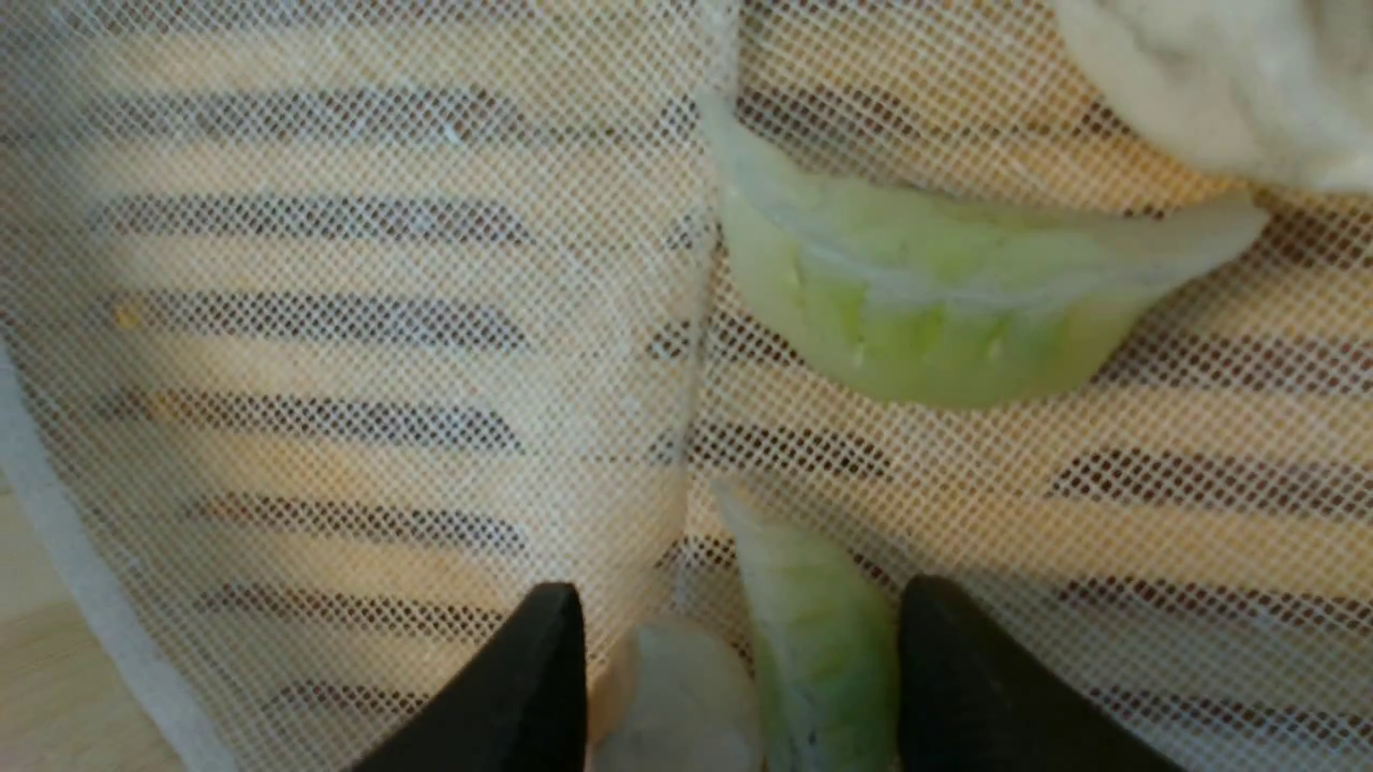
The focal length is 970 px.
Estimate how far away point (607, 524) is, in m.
0.12
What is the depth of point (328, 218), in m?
0.13
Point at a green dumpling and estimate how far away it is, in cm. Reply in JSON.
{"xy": [820, 641], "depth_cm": 10.9}
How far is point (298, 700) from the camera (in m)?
0.14
